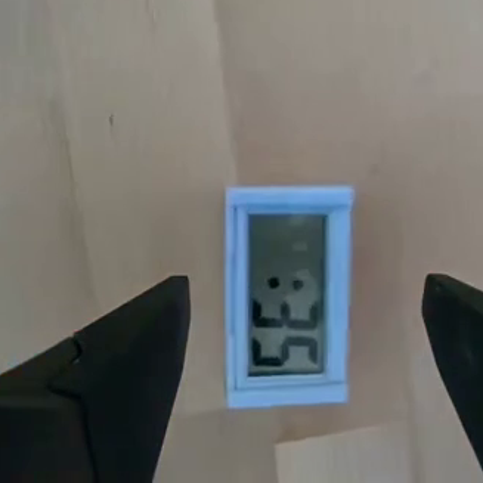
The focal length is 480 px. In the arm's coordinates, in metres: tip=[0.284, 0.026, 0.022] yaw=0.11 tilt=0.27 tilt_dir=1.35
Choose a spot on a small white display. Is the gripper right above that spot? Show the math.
Small white display: at (290, 296)
Where the gripper would land: (297, 273)
Error right in the image ≈ -0.002 m
Error up in the image ≈ -0.007 m
Image right, in the arm's axes = (cos(yaw), sin(yaw)) = (cos(0.11), sin(0.11)) = (0.994, 0.110)
Image up, in the arm's axes = (-sin(yaw), cos(yaw)) = (-0.110, 0.994)
Move = error right × image right + error up × image up = -0.002 × (0.994, 0.110) + (-0.007) × (-0.110, 0.994) = (-0.001, -0.007) m
New position = tip + move = (0.284, 0.026) + (-0.001, -0.007) = (0.283, 0.019) m
Length of the move = √((-0.001)² + (-0.007)²) = 0.007 m
Lined up (within 0.02 m)? 0.007 < 0.02, so yes
